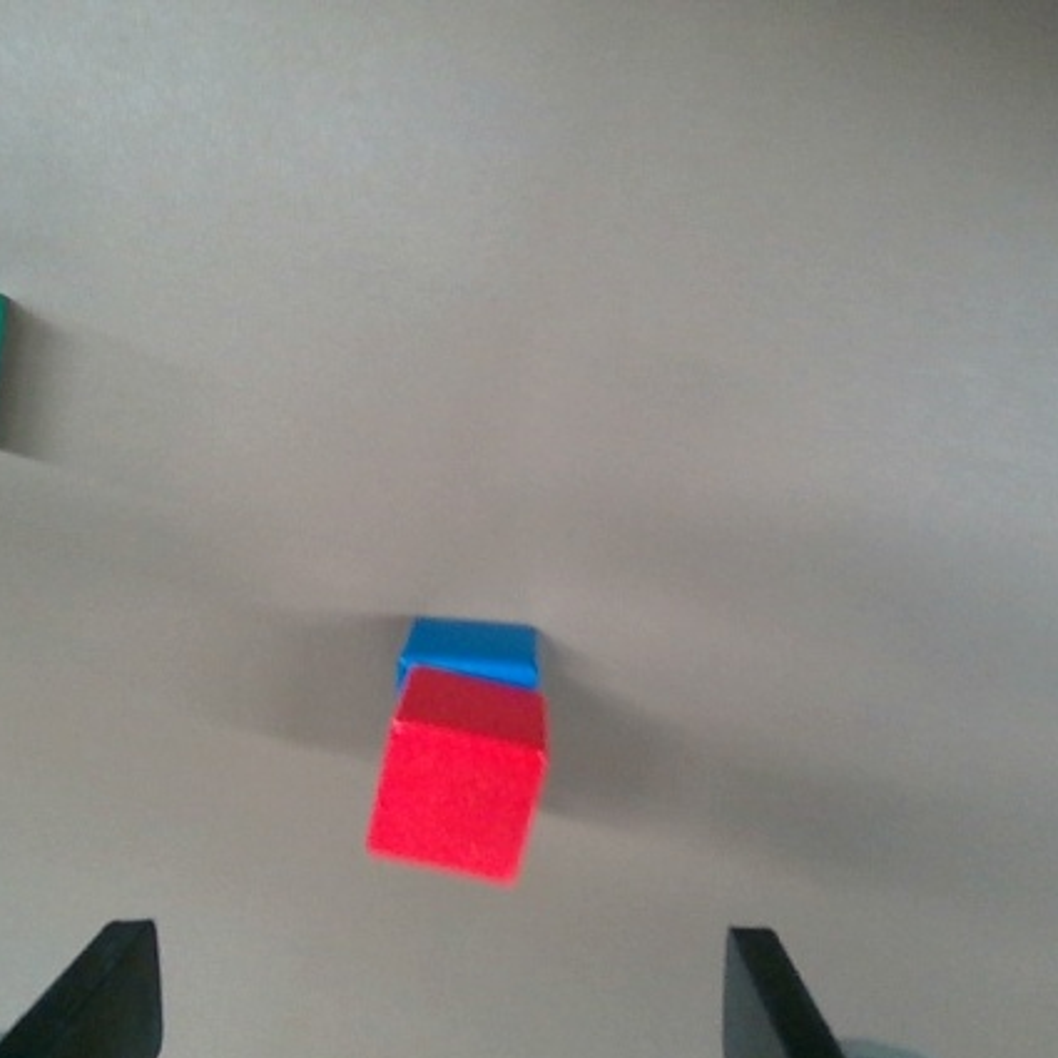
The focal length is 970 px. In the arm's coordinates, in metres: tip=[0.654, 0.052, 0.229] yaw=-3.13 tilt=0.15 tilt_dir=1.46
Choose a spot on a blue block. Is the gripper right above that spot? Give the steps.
Blue block: at (451, 646)
Where the gripper would land: (493, 600)
Error right in the picture ~ -0.014 m
Error up in the picture ~ -0.010 m
Picture right, in the arm's axes = (cos(yaw), sin(yaw)) = (cos(-3.13), sin(-3.13)) = (-1.000, -0.012)
Picture up, in the arm's axes = (-sin(yaw), cos(yaw)) = (0.012, -1.000)
Move = error right * picture right + error up * picture up = -0.014 * (-1.000, -0.012) + (-0.010) * (0.012, -1.000) = (0.014, 0.010) m
Goal = tip + move = (0.654, 0.052) + (0.014, 0.010) = (0.668, 0.062) m
Length of the move = sqrt(0.014**2 + 0.010**2) = 0.017 m
Lined up (within 0.02 m)? 0.017 < 0.02, so yes
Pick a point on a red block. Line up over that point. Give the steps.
Red block: at (469, 740)
Where the gripper would land: (493, 600)
Error right in the picture ~ -0.005 m
Error up in the picture ~ -0.021 m
Picture right, in the arm's axes = (cos(yaw), sin(yaw)) = (cos(-3.13), sin(-3.13)) = (-1.000, -0.012)
Picture up, in the arm's axes = (-sin(yaw), cos(yaw)) = (0.012, -1.000)
Move = error right * picture right + error up * picture up = -0.005 * (-1.000, -0.012) + (-0.021) * (0.012, -1.000) = (0.005, 0.021) m
Goal = tip + move = (0.654, 0.052) + (0.005, 0.021) = (0.659, 0.073) m
Length of the move = sqrt(0.005**2 + 0.021**2) = 0.022 m
Lined up to begin with (within 0.02 m)? 0.022 >= 0.02, so no
